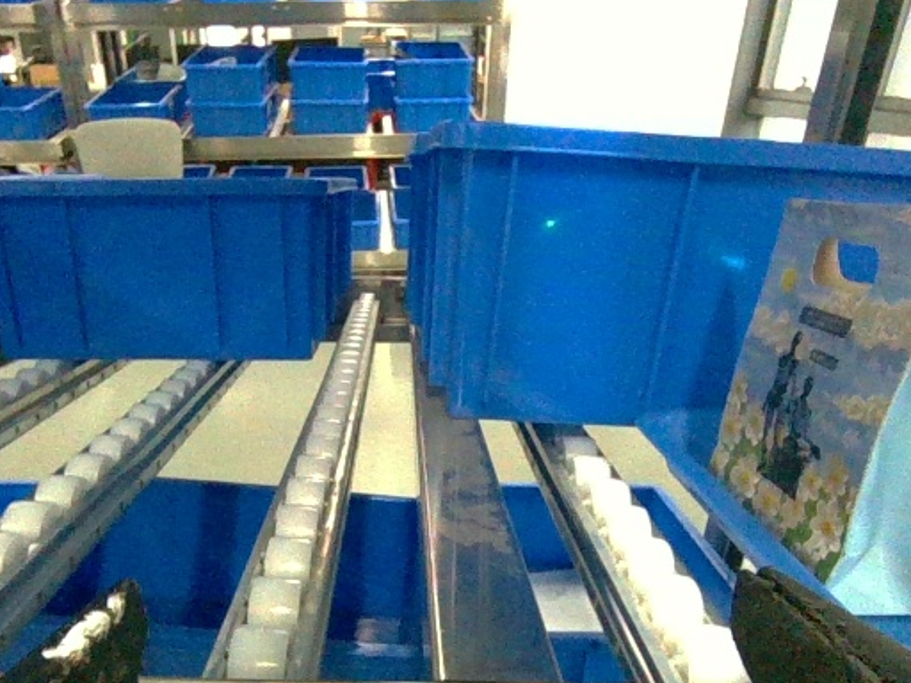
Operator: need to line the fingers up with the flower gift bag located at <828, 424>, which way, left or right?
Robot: Easy: right.
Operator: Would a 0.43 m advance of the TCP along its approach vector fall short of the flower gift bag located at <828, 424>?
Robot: no
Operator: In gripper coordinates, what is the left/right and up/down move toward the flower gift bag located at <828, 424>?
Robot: It's 0.170 m right and 0.070 m down in the gripper's frame.
